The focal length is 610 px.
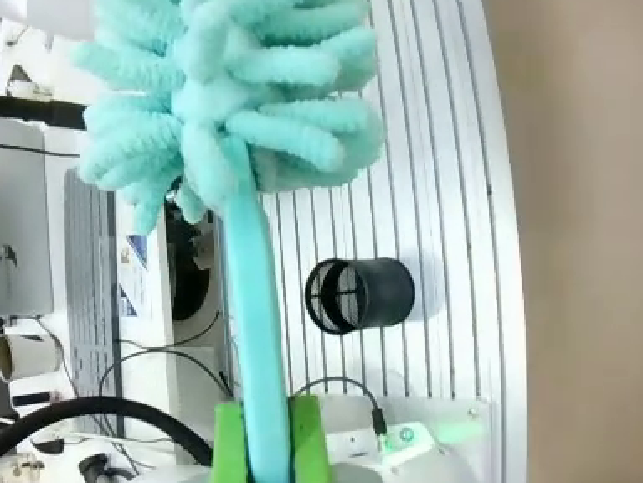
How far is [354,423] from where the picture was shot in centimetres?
56.6

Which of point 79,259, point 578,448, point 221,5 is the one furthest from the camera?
point 79,259

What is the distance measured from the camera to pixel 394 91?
0.592 metres

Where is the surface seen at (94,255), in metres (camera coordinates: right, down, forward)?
(-0.328, 0.020, 0.844)

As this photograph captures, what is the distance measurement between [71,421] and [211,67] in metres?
0.878

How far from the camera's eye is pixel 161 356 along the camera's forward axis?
2.403 feet

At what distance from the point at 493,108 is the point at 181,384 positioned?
48.8 centimetres

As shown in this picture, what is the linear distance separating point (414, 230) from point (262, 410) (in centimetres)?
45.8

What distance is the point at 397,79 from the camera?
588 millimetres

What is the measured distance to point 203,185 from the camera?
0.116m

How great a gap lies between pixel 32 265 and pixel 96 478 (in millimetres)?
346

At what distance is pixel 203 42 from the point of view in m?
0.114

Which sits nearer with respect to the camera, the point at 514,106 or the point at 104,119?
the point at 104,119

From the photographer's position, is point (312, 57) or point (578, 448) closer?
point (312, 57)

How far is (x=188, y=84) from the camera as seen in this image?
118 millimetres

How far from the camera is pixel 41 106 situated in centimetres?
41.5

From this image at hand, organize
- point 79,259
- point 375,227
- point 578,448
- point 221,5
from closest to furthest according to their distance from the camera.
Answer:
point 221,5 → point 578,448 → point 375,227 → point 79,259

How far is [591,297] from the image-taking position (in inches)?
16.71

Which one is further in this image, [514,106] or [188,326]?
[188,326]

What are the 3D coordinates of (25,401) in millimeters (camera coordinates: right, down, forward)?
(-507, 278, 946)

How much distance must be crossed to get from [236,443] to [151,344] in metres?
0.662

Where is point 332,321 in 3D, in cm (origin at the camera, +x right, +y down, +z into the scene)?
(1.0, 7.0, 54.0)

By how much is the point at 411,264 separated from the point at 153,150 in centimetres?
46.2
